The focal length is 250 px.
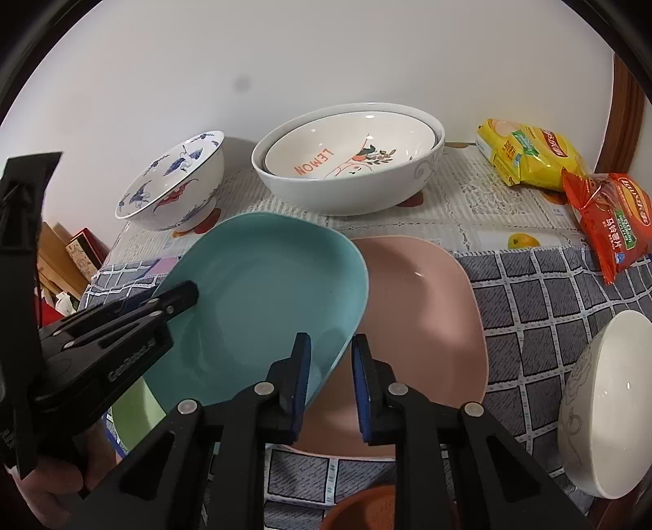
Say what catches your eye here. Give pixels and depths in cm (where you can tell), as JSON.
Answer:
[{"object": "larger white bowl", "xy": [346, 192], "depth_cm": 18.0}, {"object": "brown dish", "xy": [363, 510]}, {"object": "teal plate", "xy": [265, 302], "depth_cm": 15.9}, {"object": "pink plate", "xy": [424, 318], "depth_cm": 16.2}]

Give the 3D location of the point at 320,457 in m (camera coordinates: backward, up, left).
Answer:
(-0.125, -0.110, 0.007)

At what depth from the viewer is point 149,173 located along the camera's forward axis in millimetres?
292

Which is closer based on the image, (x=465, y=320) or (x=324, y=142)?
(x=465, y=320)

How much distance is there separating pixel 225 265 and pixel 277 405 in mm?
130

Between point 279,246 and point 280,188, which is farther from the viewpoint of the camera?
point 280,188

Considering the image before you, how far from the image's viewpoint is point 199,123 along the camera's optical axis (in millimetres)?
293

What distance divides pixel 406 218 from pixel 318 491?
230 mm

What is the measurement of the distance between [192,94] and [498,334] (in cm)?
45.6

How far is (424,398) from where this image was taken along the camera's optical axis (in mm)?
71

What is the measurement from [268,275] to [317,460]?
126mm

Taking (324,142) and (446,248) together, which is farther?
(324,142)

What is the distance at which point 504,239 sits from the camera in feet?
0.591

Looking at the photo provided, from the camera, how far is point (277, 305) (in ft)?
0.511

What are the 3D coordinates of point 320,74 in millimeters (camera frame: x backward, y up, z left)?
(-247, 263, 15)

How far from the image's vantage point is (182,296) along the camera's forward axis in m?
0.152

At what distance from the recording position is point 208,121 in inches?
11.51

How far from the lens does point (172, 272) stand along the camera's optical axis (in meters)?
0.158
